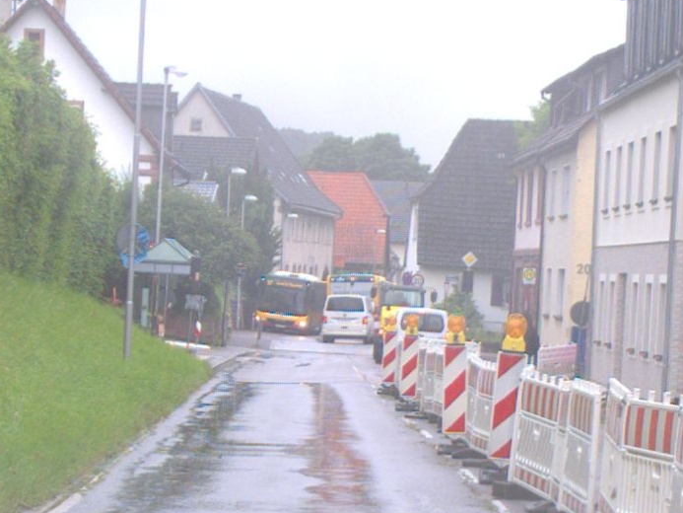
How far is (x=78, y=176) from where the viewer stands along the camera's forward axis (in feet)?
235

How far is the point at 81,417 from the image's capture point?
34.6 meters

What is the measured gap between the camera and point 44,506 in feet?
80.9

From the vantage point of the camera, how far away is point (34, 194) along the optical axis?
64076 millimetres

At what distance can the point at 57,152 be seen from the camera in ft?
214

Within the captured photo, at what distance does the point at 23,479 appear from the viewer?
24574 mm

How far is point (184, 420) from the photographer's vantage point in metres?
45.9
